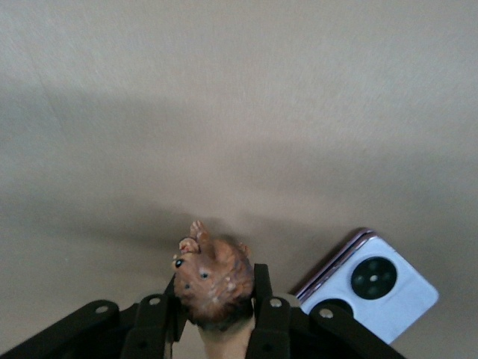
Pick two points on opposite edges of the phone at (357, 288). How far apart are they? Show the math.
Real span ≈ 7.4 cm
Opposite edges: (329, 259), (401, 332)
Span in pixels = sqrt((401 - 329)^2 + (332 - 259)^2) = 103 px
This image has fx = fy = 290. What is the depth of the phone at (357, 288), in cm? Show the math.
Distance from the camera = focal length * real span / span in pixels = 290 * 7.4 / 103 = 20.8 cm
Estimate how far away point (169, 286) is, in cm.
13.6
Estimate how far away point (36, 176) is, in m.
0.176
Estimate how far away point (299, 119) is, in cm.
17.6
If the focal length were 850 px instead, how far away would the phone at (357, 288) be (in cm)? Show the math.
Distance from the camera = focal length * real span / span in pixels = 850 * 7.4 / 103 = 61.1 cm
